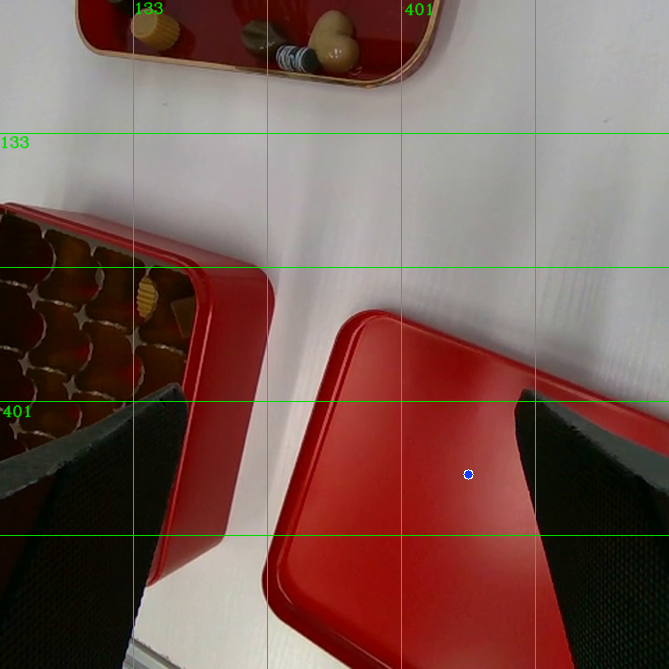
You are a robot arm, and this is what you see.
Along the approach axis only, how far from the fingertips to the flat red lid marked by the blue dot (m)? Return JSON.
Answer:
{"result_m": 0.035}
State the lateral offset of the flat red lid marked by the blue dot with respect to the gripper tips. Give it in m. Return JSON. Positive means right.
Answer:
{"right_m": 0.056}
